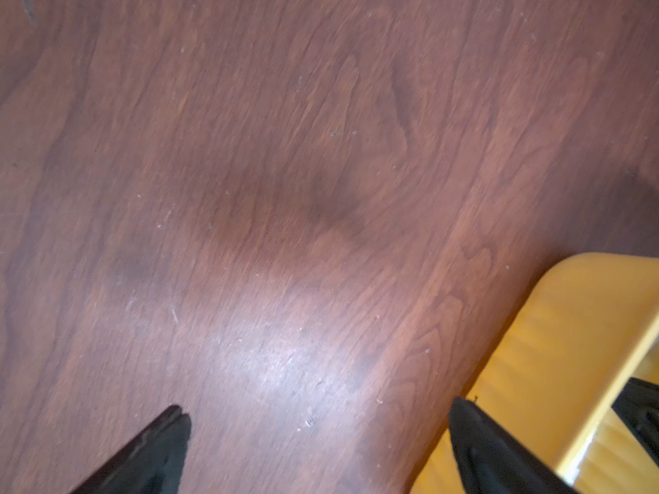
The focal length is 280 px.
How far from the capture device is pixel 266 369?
0.482ft

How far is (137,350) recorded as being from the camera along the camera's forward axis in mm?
129

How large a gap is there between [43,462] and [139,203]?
12.7 cm

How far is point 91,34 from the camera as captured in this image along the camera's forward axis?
0.339ft

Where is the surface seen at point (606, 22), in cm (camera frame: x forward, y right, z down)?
(15.9, 15.4, -11.7)

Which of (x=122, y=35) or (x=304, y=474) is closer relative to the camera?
(x=122, y=35)

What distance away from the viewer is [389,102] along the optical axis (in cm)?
13.7

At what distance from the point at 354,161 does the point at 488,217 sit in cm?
8.8

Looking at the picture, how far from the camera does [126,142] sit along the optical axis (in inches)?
4.43

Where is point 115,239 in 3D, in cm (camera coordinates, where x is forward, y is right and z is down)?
(11.8, -9.3, -0.3)

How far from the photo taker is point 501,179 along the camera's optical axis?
16.1 cm

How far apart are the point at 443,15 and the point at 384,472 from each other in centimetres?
24.9

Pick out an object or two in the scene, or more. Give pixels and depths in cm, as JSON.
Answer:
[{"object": "box", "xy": [575, 342], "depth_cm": 14.2}]

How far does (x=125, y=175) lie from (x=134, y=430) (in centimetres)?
11.6

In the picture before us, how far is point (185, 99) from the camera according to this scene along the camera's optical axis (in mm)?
115

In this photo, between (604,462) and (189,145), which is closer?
(189,145)

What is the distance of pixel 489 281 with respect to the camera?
0.567 feet

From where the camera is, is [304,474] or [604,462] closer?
[304,474]
